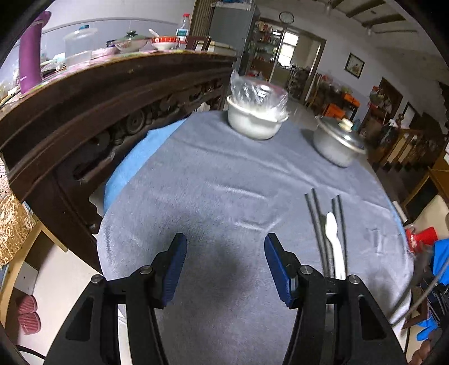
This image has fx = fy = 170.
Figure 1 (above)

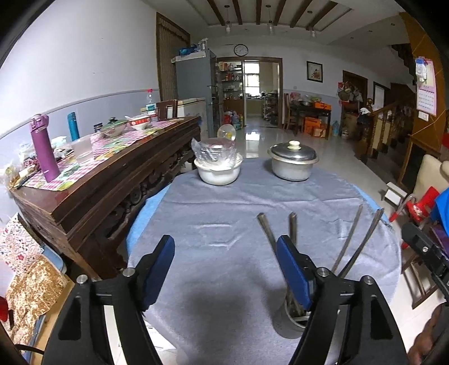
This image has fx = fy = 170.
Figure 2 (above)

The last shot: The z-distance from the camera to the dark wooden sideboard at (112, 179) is 15.3 inches.
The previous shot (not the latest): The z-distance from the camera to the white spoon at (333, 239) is 10.5 inches.
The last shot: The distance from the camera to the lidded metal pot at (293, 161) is 23.3 inches.
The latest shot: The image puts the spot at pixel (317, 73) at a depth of 132.3 inches.
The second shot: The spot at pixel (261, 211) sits 19.9 inches from the camera.
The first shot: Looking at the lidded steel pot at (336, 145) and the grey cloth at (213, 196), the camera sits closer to the grey cloth.
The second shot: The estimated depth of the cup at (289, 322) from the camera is 6.6 inches.
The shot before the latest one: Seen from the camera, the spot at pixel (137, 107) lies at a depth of 11.3 inches.
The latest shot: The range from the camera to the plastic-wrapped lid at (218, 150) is 22.7 inches.
